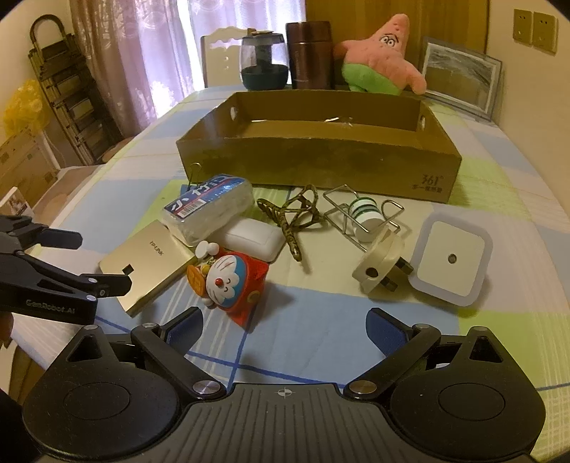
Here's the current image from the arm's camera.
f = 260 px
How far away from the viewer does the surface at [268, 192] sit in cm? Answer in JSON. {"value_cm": 31.9}
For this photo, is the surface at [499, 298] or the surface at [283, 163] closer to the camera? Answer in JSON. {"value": "surface at [499, 298]"}
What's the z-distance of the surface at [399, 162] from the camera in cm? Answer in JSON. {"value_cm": 25.7}
